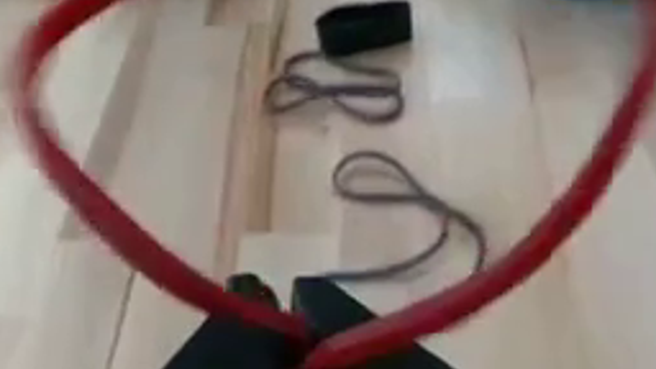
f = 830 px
The estimated depth of the spot at (x=308, y=249) from the camera is 356 millimetres.
The distance of the spot at (x=611, y=65) from the spot at (x=541, y=6) is about 65 millimetres.
The distance from the camera to the spot at (x=19, y=367) is 317 millimetres.
Along the camera's viewing axis, the spot at (x=308, y=234) is 363 millimetres out.
Relative to the camera, the spot at (x=611, y=65) sits at a depth of 438 millimetres.
The spot at (x=541, y=6) is at a depth of 484 millimetres.
The spot at (x=416, y=280) lies at roughly 339 millimetres from the camera.
